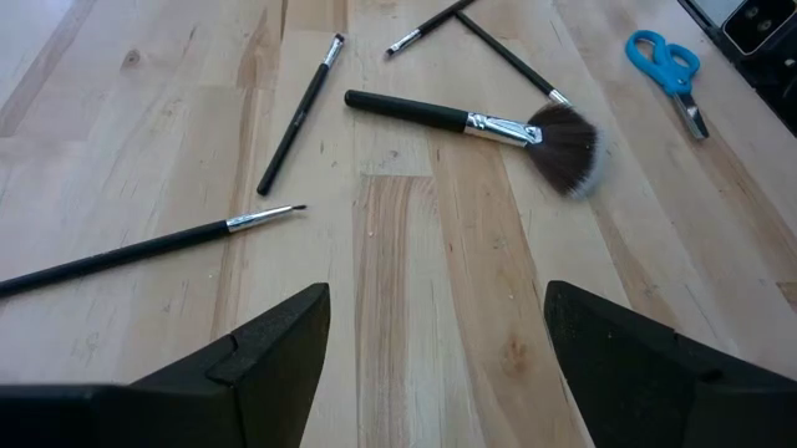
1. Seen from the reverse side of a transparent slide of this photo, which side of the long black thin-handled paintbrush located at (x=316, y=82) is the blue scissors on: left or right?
left
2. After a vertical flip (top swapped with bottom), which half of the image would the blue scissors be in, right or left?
right
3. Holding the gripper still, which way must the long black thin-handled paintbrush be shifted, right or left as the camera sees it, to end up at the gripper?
right
